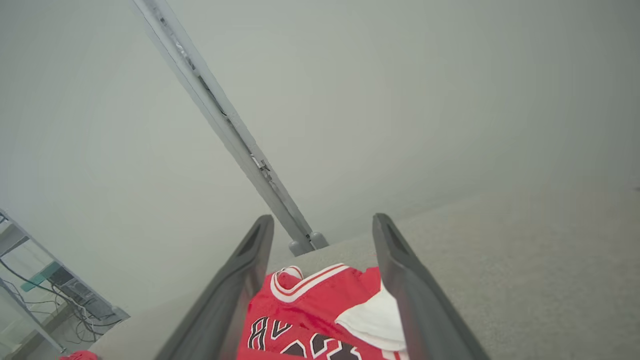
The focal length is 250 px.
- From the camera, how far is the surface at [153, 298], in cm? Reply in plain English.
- Seen from the camera, the surface at [153, 298] lies at a depth of 96.1 centimeters.
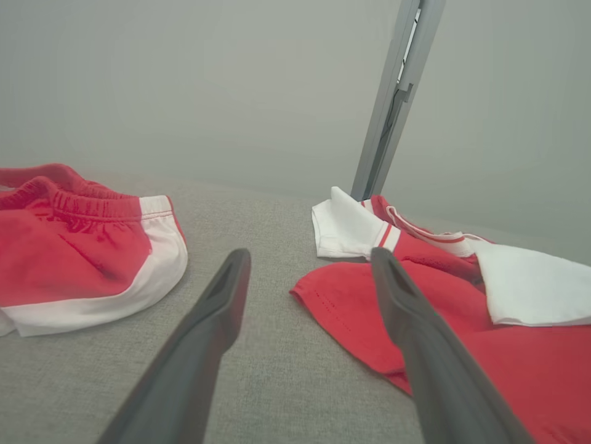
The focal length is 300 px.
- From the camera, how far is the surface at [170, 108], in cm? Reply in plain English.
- Seen from the camera, the surface at [170, 108] lies at a depth of 62.7 centimeters.
